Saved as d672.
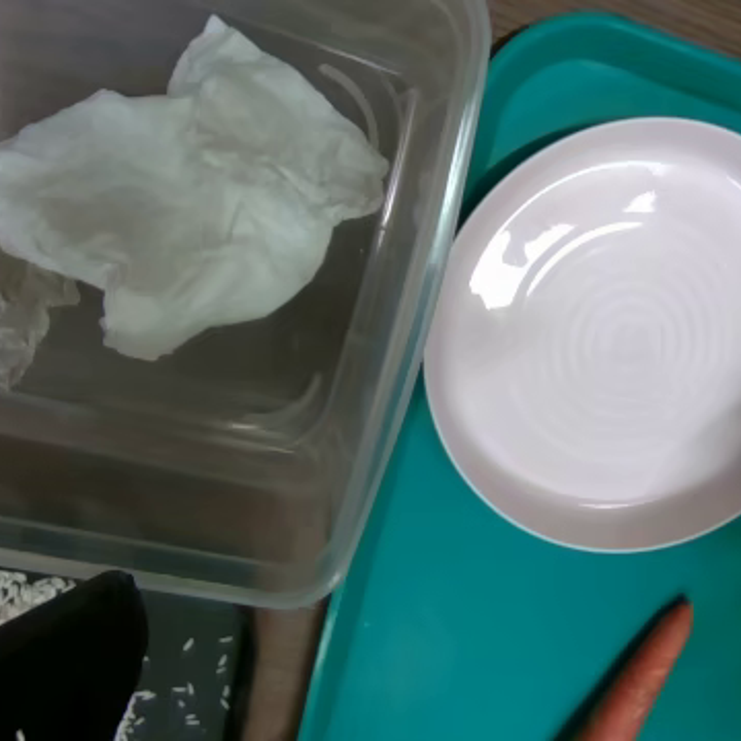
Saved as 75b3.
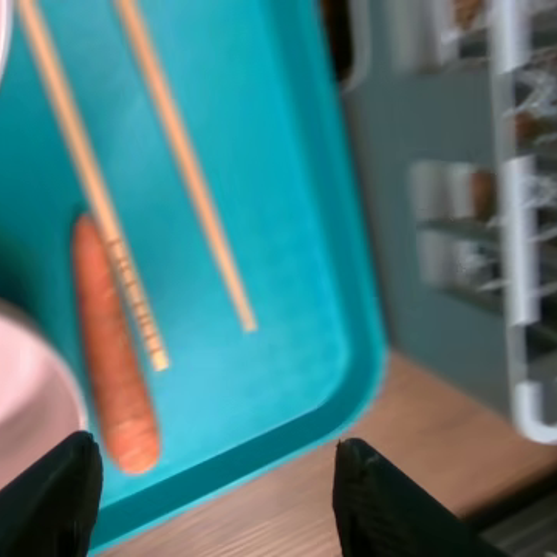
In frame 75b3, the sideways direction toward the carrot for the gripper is left.
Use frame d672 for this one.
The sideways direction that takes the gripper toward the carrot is right.
